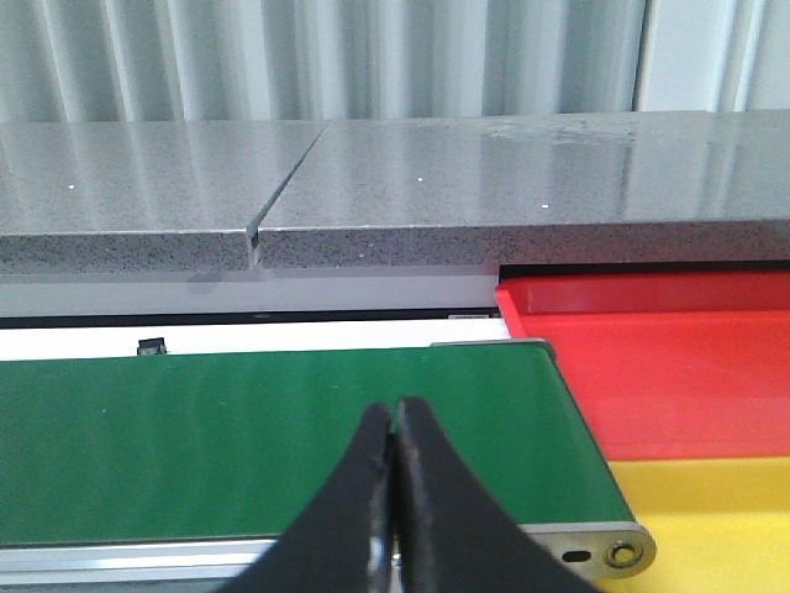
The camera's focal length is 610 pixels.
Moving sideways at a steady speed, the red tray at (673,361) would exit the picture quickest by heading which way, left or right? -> Right
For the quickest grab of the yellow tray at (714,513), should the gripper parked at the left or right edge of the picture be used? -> Right
